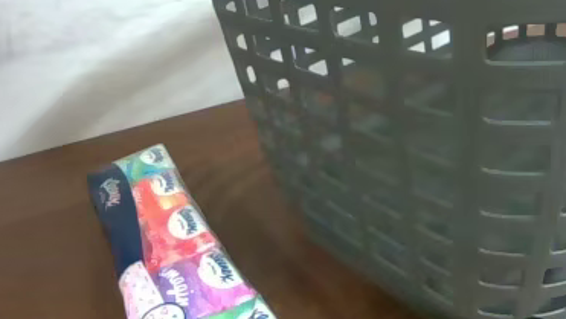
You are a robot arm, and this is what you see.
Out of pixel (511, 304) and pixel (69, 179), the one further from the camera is pixel (69, 179).
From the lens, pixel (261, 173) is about 0.477 m away.
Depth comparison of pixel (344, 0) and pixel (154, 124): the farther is pixel (154, 124).
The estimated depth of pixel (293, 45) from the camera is 0.247 m.
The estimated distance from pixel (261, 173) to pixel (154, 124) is 0.205 m.
